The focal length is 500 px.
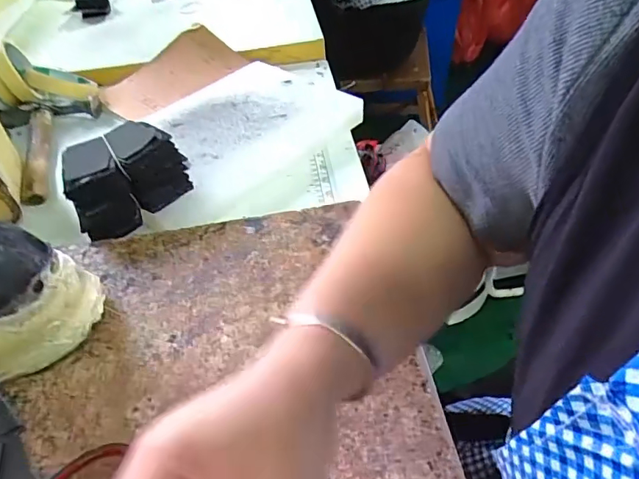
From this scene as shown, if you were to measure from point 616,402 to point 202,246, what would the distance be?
0.364 meters

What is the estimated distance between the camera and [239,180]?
1.772 ft

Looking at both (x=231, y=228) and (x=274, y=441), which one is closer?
(x=274, y=441)

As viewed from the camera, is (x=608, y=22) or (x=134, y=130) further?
(x=134, y=130)

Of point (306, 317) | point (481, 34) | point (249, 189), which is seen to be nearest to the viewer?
point (306, 317)

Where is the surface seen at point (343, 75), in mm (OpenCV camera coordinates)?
(62, -434, 1327)

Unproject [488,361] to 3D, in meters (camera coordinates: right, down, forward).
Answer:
(0.176, 0.127, 0.523)

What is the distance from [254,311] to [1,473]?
191 millimetres

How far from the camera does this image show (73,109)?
66.3 centimetres

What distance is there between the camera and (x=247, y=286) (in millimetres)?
417

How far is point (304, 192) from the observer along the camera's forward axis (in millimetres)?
554

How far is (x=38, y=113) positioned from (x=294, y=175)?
13.97 inches

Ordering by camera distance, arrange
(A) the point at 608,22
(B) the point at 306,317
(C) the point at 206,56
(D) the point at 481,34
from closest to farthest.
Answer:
(A) the point at 608,22 < (B) the point at 306,317 < (C) the point at 206,56 < (D) the point at 481,34

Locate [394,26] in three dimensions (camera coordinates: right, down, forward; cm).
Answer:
(18.4, -52.6, 123.5)

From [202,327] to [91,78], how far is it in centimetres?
50.2

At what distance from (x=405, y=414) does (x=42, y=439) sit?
239 millimetres

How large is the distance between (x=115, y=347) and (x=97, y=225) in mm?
137

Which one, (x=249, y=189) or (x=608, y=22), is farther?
(x=249, y=189)

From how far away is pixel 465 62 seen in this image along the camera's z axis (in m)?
1.932

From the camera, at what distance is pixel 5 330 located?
343 millimetres

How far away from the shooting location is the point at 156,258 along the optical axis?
0.446m

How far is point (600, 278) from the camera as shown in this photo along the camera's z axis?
0.172 metres

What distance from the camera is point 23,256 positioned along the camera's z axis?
0.342 metres
